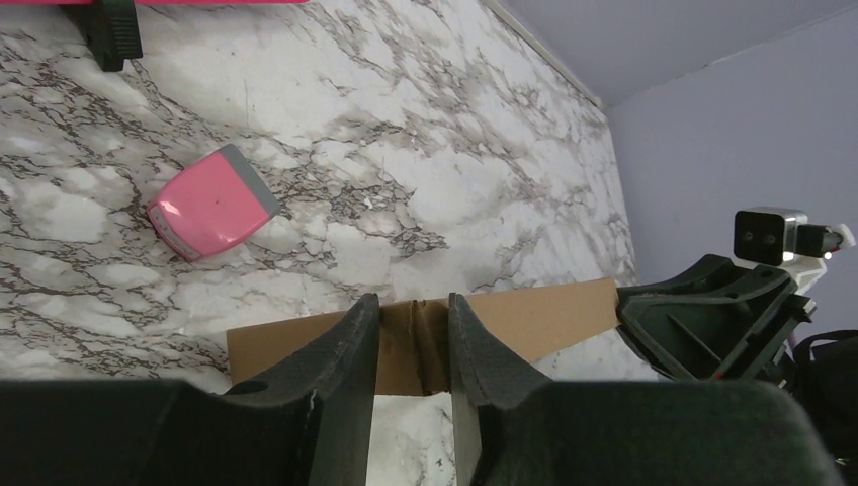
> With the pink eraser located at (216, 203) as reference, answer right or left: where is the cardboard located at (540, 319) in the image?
right
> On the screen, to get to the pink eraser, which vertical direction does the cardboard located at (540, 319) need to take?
up
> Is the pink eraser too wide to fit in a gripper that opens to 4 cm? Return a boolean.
true
